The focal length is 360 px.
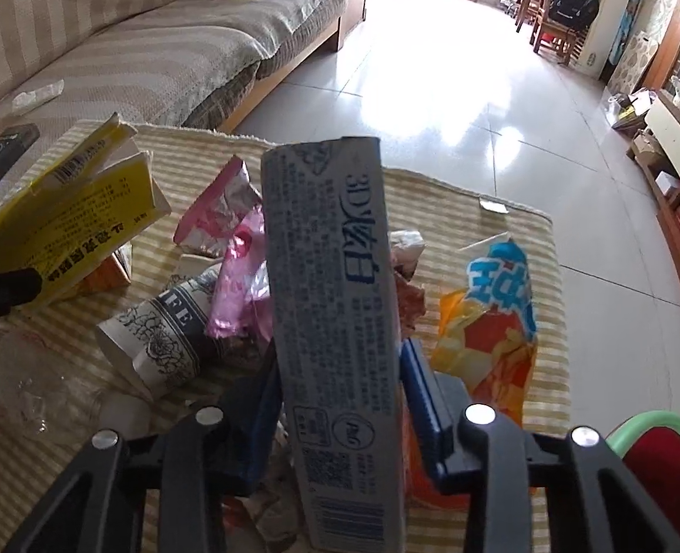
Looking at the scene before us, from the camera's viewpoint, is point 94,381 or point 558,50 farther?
point 558,50

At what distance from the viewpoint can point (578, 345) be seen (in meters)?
0.72

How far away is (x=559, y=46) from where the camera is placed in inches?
78.05

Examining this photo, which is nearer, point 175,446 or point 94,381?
point 175,446

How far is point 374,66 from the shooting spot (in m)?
1.46

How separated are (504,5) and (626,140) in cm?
269.6

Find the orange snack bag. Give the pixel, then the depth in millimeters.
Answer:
[488, 333], 150 millimeters

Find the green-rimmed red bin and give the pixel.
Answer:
[665,481]

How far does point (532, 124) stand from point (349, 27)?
1135 mm

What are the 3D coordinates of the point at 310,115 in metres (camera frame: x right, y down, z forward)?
(-0.102, -0.549, 1.154)

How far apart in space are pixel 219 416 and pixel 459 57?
2137 mm

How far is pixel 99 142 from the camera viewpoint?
0.12m

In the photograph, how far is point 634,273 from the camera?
34.10 inches

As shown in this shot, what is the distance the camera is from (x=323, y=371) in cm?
9.7

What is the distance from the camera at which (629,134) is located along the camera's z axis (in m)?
1.42

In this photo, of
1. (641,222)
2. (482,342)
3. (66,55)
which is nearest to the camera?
(482,342)

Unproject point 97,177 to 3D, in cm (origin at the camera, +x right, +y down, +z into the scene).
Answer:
(-11.4, -4.4, 13.7)

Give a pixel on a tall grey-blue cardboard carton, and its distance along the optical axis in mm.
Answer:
(336,333), 93 mm

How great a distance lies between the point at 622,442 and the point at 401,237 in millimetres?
226

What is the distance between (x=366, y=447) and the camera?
9.9 centimetres
